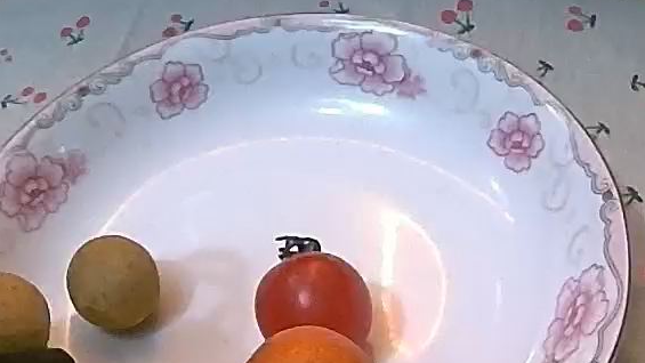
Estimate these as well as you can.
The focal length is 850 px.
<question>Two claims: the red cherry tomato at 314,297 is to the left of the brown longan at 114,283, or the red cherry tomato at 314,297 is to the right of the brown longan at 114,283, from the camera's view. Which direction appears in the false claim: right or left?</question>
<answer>Left</answer>
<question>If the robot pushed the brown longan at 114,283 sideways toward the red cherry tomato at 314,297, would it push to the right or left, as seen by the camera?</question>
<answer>Right</answer>
